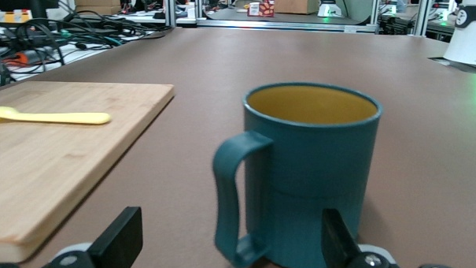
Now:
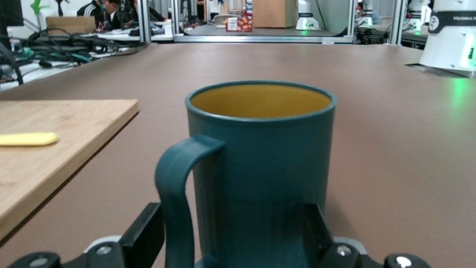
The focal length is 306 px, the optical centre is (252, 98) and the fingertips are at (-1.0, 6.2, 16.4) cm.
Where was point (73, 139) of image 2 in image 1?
[123, 120]
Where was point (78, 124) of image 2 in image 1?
[124, 106]
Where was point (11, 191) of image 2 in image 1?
[82, 162]
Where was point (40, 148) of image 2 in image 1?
[97, 126]
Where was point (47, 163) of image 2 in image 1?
[106, 140]
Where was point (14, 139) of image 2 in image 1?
[74, 117]
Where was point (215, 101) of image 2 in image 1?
[266, 101]
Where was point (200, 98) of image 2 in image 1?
[254, 97]
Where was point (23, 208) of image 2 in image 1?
[94, 177]
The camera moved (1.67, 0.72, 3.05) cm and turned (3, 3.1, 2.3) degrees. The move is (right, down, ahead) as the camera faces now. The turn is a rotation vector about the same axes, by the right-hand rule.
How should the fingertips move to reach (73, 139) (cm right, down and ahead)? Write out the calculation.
In image 1: (123, 120)
Lens distortion: small
Corrected for the turn = (123, 120) rotated by (-3, -3.1, -2.3) degrees = (104, 143)
Shift in x = 104 - 73 = 31 px
Pixels from centre = 104 - 252 = -148 px
Depth = (focal length × move right - pixels from centre × move ahead) / shift = (306 × 1.67 - (-148) × 3.05) / 31 = (511.02 - (-451.4)) / 31 = 962.42 / 31 = 31.0 cm
Right of the camera ≈ -18.3 cm
Down from the camera ≈ 4.2 cm
From the fingertips = (right, down, depth) - fingertips = (-18.3, 4.2, 31.0) - (-1.0, 6.2, 16.4) = (-17.3, -2.0, 14.6) cm
Is that point where the fingertips would close? no
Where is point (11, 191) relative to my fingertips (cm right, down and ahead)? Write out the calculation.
In image 1: (82, 162)
Lens distortion: small
Corrected for the turn = (82, 162) rotated by (-3, -3.1, -2.3) degrees = (60, 189)
Shift in x = 60 - 11 = 49 px
Pixels from centre = 60 - 252 = -192 px
Depth = (focal length × move right - pixels from centre × move ahead) / shift = (306 × 1.67 - (-192) × 3.05) / 49 = (511.02 - (-585.6)) / 49 = 1096.62 / 49 = 22.4 cm
Right of the camera ≈ -17.9 cm
Down from the camera ≈ 6.8 cm
From the fingertips = (right, down, depth) - fingertips = (-17.9, 6.8, 22.4) - (-1.0, 6.2, 16.4) = (-16.9, 0.6, 6.0) cm
Is that point where the fingertips would close? no
